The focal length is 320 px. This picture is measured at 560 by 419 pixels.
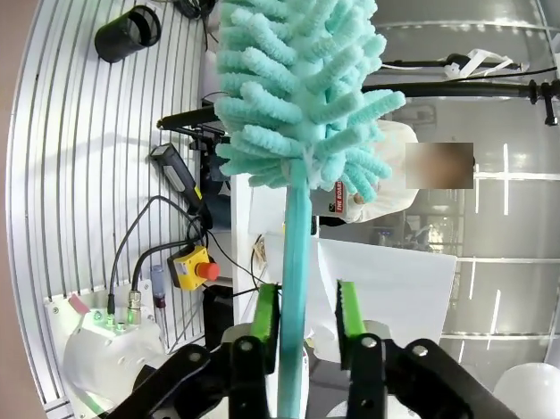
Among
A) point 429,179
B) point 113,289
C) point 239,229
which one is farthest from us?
point 429,179

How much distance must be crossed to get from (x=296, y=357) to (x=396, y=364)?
45 millimetres

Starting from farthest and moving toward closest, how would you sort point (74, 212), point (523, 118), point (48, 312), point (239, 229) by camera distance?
point (523, 118), point (239, 229), point (74, 212), point (48, 312)

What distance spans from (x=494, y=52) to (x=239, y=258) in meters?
2.425

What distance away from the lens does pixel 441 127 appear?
7.366 ft

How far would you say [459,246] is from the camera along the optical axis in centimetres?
218.9

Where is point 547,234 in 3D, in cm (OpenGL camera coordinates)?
(204.4, -18.3, -185.6)

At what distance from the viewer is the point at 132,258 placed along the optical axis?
588 mm

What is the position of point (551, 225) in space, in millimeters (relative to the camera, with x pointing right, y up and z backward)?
(2070, -114, -1841)

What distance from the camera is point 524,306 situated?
1932 millimetres

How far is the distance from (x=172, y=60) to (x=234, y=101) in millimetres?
669

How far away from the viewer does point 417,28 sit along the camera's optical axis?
2087 mm

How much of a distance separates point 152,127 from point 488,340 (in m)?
2.711

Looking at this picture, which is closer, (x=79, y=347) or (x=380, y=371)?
(x=380, y=371)

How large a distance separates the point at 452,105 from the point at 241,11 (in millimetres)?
2606

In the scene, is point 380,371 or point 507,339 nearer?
point 380,371

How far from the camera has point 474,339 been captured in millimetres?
2123

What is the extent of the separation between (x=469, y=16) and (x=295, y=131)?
2732 millimetres

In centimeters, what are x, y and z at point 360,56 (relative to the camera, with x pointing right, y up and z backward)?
(3.0, 5.7, -10.8)

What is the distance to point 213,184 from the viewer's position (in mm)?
773

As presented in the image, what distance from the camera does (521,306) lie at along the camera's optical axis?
1.946 metres

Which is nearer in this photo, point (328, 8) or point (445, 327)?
point (328, 8)

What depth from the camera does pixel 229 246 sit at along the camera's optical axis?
873 mm
